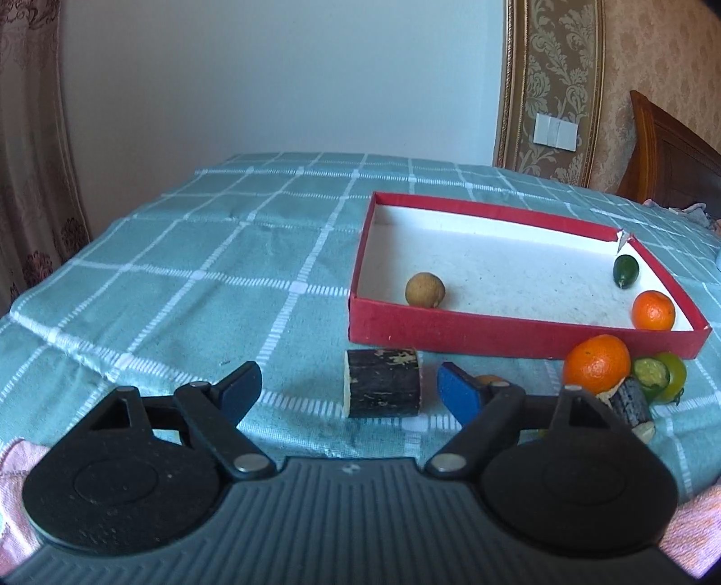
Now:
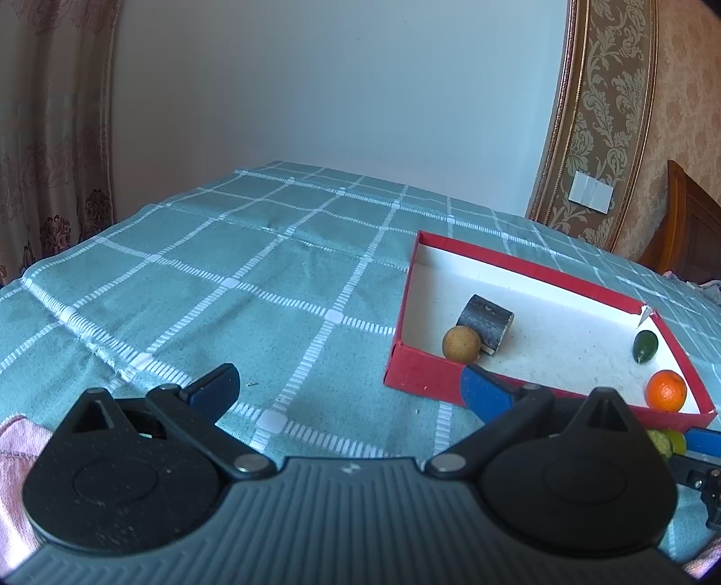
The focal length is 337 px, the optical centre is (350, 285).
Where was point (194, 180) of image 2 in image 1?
[162, 189]
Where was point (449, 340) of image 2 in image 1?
[411, 288]
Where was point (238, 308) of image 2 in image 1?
[207, 296]
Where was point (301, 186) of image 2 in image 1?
[261, 173]
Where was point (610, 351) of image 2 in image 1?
[589, 280]
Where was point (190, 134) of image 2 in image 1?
[149, 146]
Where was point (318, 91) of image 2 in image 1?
[265, 79]
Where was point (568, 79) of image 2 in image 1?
[514, 25]
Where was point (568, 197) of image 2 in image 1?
[533, 140]
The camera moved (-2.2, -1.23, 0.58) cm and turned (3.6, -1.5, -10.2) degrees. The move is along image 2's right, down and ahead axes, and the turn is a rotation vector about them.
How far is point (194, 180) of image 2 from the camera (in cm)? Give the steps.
In image 1: (162, 189)
Lens distortion: too large to triangulate
Estimated depth ≈ 83.0 cm
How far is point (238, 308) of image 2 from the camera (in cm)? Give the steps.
In image 1: (207, 296)
Lens distortion: too large to triangulate
Estimated depth ≈ 23.6 cm
